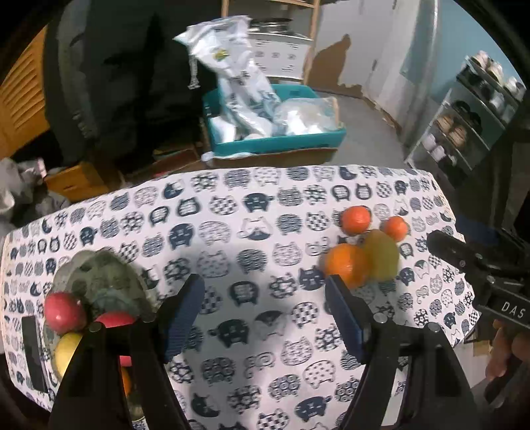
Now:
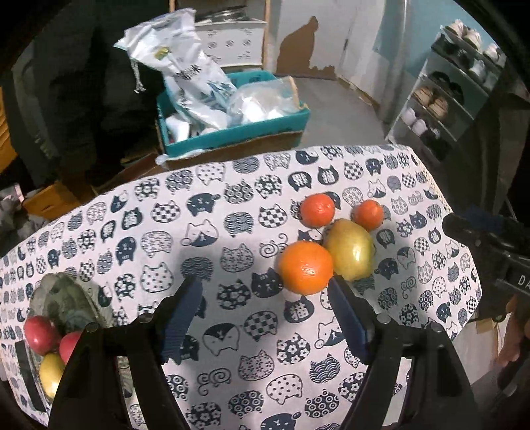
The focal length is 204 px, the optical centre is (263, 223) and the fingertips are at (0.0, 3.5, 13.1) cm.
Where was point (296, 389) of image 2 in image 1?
[329, 374]
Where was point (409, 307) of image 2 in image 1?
[421, 312]
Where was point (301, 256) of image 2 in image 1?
[346, 256]
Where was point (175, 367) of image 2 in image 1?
[224, 350]
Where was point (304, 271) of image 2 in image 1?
[348, 268]
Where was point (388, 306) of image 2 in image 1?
[405, 308]
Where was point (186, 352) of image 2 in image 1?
[236, 335]
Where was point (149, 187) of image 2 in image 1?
[207, 180]
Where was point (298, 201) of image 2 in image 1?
[339, 211]
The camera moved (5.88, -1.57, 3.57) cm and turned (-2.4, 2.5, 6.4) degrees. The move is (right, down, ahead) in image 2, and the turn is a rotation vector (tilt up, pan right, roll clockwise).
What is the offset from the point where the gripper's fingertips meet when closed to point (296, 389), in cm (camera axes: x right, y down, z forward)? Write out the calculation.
Same point in image 1: (329, 374)
Lens distortion: too large to triangulate
Depth by eye ≈ 17.5 cm
Right of the camera ≈ 3.8 cm
Down from the camera ≈ 19.2 cm
From the fingertips = (right, down, depth) − fingertips = (3.8, 19.2, 17.5) − (0.0, 3.5, 13.1) = (3.8, 15.7, 4.4) cm
Is that point where the fingertips would close? no
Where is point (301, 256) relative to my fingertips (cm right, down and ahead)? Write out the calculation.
Same point in image 1: (346, 256)
Lens distortion: too large to triangulate
Depth by eye ≈ 21.3 cm
Right of the camera ≈ 4.0 cm
Down from the camera ≈ 3.6 cm
From the fingertips = (right, down, depth) − fingertips = (4.0, 3.6, 21.3) − (0.0, 3.5, 13.1) = (4.0, 0.1, 8.2) cm
Is that point where the fingertips would close? no
